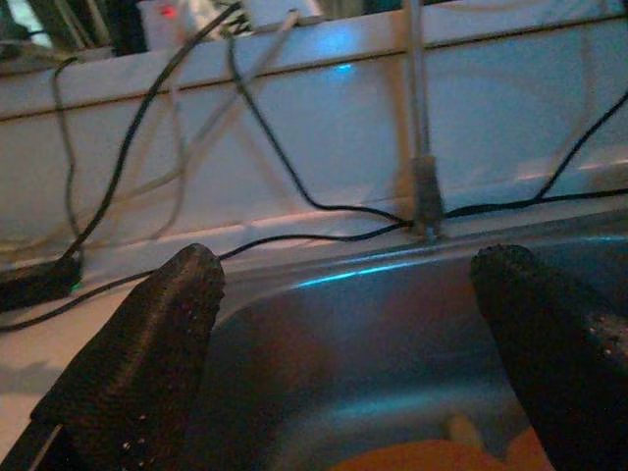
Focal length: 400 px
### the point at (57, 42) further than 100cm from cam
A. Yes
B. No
B

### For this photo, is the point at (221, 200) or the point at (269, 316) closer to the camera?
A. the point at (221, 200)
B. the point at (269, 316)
B

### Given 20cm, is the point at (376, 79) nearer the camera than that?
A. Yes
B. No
B

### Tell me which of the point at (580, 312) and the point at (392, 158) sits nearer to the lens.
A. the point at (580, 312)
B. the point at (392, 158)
A

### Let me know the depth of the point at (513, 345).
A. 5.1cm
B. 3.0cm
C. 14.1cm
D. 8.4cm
D

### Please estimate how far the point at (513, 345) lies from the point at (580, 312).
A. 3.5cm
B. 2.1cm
B

